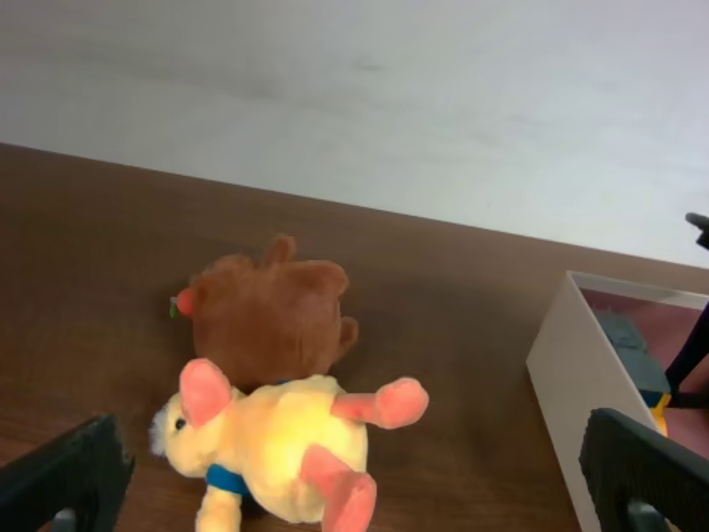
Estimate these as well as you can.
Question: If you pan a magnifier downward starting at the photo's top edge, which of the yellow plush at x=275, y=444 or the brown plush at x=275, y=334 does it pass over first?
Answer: The brown plush

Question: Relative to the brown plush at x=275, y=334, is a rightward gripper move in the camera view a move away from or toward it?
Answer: Away from

